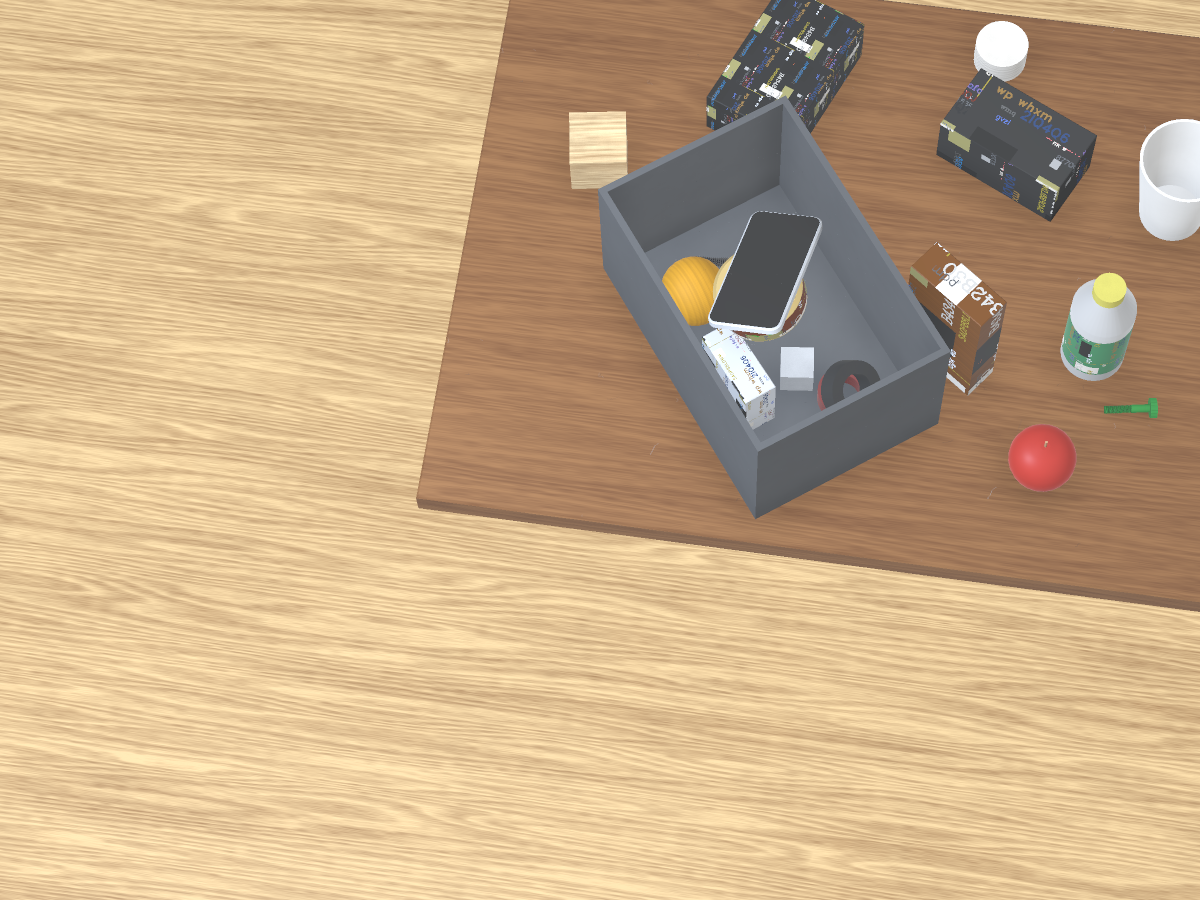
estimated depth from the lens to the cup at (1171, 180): 3.09 m
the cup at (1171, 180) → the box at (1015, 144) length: 0.17 m
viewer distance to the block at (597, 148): 3.08 m
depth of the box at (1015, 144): 3.05 m
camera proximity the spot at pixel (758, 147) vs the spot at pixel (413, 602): The spot at pixel (758, 147)
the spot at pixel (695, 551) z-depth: 3.98 m
